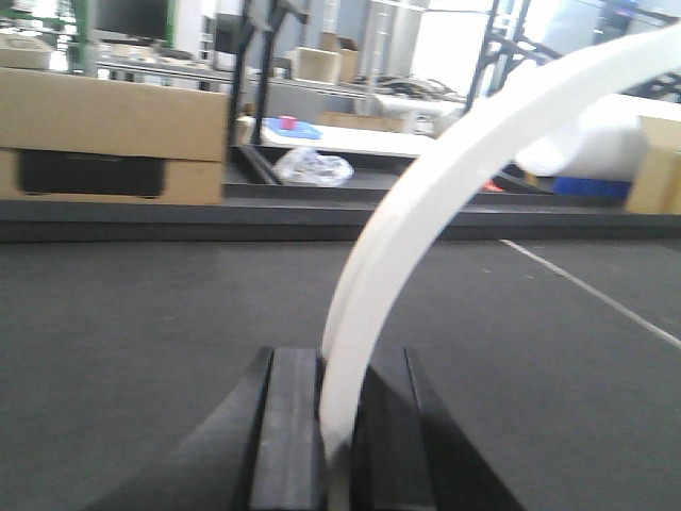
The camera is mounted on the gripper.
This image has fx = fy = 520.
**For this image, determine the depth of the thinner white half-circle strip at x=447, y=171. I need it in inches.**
3.6

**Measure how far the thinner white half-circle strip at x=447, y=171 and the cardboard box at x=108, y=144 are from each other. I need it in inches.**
36.6

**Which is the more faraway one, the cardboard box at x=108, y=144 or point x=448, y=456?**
cardboard box at x=108, y=144

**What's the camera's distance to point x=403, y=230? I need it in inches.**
3.6

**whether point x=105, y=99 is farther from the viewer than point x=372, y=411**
Yep

